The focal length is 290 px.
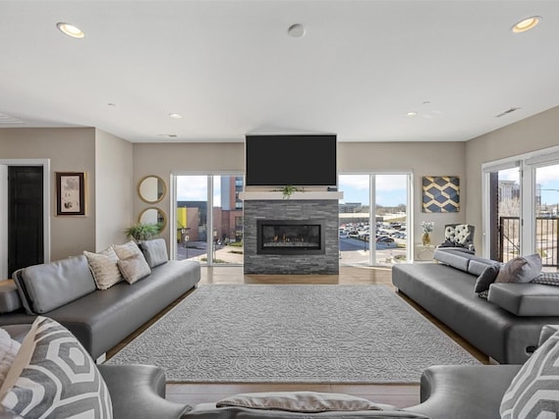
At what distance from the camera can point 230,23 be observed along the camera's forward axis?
216cm

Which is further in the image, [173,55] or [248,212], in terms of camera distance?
[248,212]

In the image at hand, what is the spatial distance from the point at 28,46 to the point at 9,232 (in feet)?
14.0

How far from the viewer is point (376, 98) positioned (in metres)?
3.62

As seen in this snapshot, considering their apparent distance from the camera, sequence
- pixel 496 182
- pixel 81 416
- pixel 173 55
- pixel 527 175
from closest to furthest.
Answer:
pixel 81 416
pixel 173 55
pixel 527 175
pixel 496 182

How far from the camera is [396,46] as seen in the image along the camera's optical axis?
2423mm

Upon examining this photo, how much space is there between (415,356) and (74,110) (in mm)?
5101

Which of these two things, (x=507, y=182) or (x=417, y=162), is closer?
(x=507, y=182)

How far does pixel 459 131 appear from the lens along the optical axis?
5.17 meters

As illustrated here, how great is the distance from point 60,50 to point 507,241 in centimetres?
679

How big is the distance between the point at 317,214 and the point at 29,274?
14.1 feet

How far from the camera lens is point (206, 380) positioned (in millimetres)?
2071

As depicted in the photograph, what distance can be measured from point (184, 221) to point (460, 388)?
594 cm

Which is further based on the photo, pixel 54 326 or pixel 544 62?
pixel 544 62

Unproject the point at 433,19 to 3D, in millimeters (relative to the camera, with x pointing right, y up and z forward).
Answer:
(1118, 1376, 2059)

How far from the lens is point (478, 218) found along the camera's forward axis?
558cm

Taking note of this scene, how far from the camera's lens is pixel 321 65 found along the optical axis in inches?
109

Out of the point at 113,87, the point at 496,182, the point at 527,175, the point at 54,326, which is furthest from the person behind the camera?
the point at 496,182

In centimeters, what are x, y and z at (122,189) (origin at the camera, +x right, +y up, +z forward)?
(-315, 39, 595)

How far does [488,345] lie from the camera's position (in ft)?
7.01

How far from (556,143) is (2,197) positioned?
8.64m

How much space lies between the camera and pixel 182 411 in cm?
108

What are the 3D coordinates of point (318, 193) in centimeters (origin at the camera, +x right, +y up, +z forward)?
(77, 30, 557)
